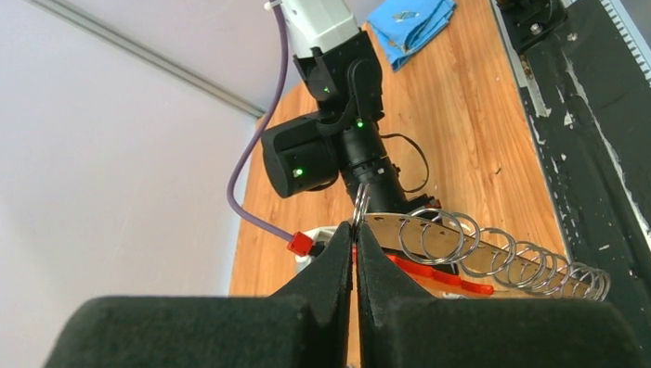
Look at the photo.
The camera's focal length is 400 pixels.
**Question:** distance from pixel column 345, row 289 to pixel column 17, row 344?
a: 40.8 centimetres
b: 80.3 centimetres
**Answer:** b

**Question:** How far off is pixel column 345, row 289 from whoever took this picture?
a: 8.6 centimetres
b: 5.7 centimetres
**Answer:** a

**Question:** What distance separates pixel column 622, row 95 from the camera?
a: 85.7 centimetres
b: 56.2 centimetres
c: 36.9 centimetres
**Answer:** c

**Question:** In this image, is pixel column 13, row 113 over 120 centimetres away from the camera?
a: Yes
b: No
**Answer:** b

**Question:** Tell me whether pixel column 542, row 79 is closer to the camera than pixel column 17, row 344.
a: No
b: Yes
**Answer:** b

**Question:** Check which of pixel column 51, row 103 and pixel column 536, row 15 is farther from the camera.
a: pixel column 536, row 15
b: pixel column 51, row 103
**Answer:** b

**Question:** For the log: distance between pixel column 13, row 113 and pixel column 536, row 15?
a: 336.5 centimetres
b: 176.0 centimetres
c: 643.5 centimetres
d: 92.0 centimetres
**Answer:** d

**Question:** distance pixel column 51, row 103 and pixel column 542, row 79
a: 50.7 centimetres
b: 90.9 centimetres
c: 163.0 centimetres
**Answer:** b

